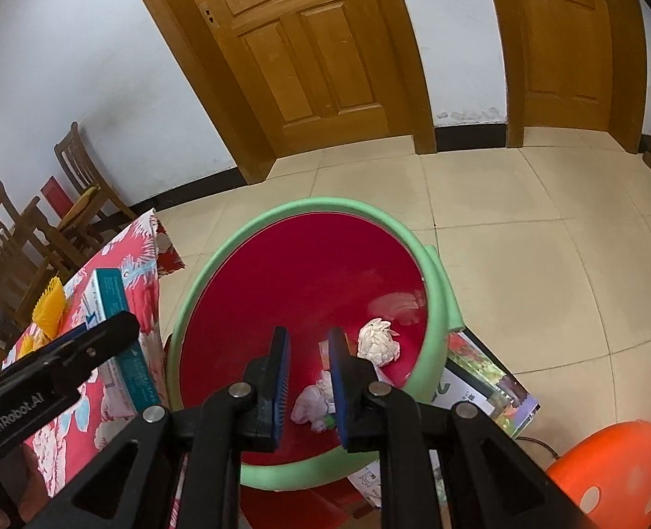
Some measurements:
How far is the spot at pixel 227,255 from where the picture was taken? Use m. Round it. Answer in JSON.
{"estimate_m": 0.29}
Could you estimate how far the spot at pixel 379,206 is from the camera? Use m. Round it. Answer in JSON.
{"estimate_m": 1.06}
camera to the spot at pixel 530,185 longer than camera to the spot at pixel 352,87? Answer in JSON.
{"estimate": false}
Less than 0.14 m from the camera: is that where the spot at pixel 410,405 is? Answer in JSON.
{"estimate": true}
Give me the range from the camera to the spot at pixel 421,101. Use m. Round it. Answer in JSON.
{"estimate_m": 0.98}
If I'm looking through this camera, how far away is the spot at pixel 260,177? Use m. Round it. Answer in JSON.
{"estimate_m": 1.45}
